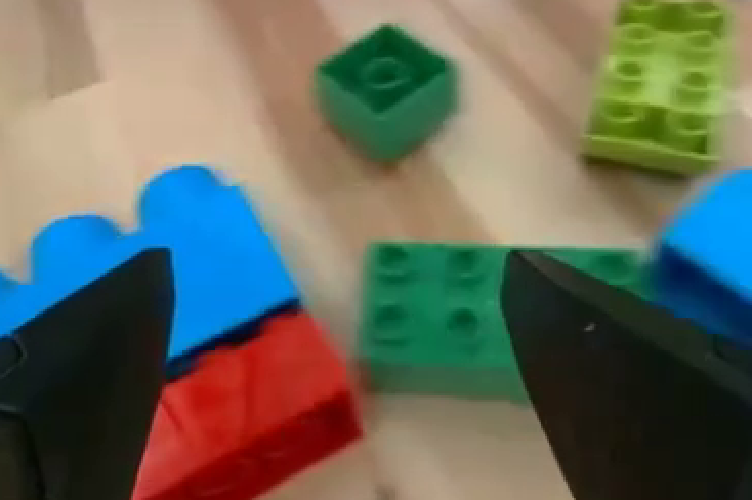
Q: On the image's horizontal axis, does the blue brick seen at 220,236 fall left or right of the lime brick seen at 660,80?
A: Left.
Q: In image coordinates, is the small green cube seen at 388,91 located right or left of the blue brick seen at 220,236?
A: Right.
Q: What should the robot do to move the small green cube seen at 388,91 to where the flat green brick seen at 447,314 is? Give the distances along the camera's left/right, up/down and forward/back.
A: Right by 0.6 cm, down by 5.6 cm, back by 4.9 cm.
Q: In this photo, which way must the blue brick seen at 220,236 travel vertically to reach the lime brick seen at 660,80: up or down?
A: Up.
